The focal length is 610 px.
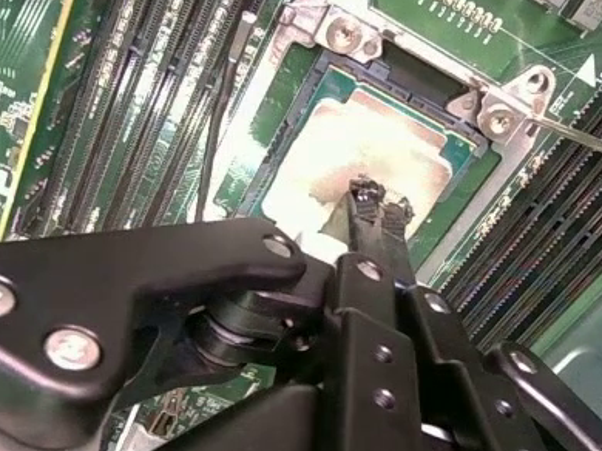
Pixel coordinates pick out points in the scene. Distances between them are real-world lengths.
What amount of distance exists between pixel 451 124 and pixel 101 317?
0.113 m

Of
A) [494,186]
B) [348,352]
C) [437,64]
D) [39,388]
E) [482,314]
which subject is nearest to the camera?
[39,388]

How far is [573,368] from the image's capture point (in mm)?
193

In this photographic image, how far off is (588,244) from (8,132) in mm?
171

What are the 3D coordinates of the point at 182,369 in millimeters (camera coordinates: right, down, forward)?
(-21, 26, 108)

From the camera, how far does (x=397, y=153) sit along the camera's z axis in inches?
6.42

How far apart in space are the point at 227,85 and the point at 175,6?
0.89 inches

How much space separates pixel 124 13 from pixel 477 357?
4.53 inches

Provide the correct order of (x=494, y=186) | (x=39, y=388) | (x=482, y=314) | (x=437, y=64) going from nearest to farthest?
(x=39, y=388)
(x=437, y=64)
(x=494, y=186)
(x=482, y=314)

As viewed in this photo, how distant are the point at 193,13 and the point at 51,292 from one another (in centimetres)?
9.7

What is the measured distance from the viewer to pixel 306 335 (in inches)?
4.58

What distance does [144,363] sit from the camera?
101 mm

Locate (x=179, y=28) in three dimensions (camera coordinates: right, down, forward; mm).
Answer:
(-30, -49, 155)

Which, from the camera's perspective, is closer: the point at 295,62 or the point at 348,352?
the point at 348,352

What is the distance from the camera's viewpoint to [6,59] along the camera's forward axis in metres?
0.163

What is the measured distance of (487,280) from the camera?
0.188 metres

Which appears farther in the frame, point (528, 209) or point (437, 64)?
point (528, 209)

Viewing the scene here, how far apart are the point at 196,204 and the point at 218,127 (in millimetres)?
25

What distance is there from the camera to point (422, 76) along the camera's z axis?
6.29 inches

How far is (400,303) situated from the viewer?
0.130 meters

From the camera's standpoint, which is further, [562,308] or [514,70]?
[562,308]

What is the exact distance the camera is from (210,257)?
10.2 cm

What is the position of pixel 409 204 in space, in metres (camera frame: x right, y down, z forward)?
(0.030, -0.006, 0.169)
